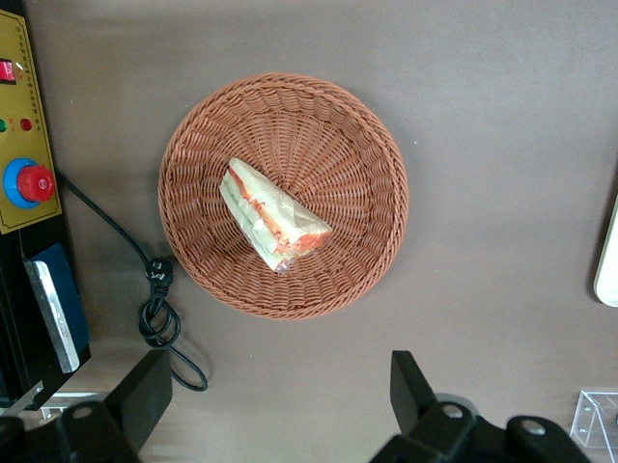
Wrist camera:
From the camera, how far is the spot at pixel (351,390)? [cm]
The camera is 57.7 centimeters from the spot at pixel (351,390).
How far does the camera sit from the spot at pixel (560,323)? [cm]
Maybe 52.3 centimeters.
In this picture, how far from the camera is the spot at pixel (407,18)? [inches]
Roughly 16.5 inches.
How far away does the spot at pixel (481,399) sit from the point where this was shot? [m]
Roughly 0.569 meters.
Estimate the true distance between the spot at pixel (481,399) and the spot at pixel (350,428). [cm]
Around 20.9 centimeters.
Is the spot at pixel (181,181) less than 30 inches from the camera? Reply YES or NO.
YES
